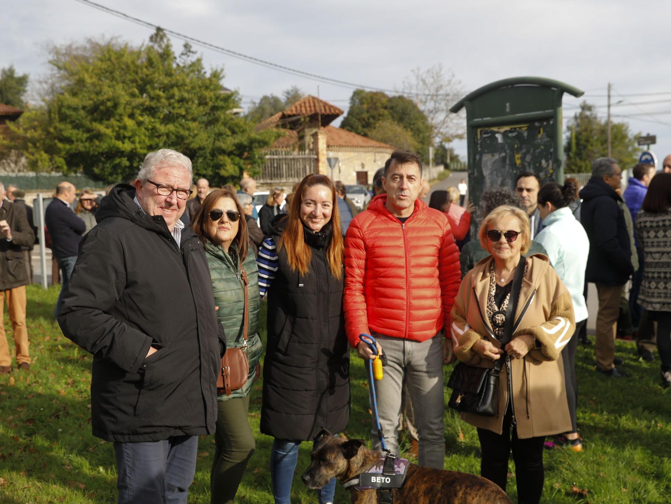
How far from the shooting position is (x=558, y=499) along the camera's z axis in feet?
12.9

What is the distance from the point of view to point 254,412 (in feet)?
18.6

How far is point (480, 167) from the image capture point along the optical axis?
7.13 meters

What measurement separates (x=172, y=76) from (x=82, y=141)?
19.8 feet

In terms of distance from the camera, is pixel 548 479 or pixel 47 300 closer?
pixel 548 479

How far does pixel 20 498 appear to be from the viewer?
4.07 metres

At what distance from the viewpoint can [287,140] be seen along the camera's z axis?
118 feet

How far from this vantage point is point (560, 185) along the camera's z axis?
19.3 feet

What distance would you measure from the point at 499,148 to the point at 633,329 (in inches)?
130

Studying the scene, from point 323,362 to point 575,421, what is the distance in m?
2.44

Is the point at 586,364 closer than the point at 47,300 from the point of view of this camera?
Yes

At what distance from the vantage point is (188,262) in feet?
8.72

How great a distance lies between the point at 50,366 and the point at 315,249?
5.27m

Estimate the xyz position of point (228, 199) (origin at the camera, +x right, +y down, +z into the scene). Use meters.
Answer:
(-0.65, -0.32, 3.47)

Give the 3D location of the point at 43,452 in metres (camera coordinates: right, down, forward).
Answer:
(-2.53, 1.73, 4.89)

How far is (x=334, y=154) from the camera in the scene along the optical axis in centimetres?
4564

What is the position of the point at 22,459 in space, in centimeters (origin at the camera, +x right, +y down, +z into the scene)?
(-263, 174, 473)

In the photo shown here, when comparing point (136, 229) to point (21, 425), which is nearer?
point (136, 229)

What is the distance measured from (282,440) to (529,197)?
2.92 meters

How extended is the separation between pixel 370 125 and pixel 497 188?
58535mm

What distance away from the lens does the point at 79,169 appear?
32.9m

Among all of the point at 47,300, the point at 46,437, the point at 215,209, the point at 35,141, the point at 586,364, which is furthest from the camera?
the point at 35,141

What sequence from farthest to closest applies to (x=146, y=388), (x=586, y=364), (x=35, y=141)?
(x=35, y=141), (x=586, y=364), (x=146, y=388)
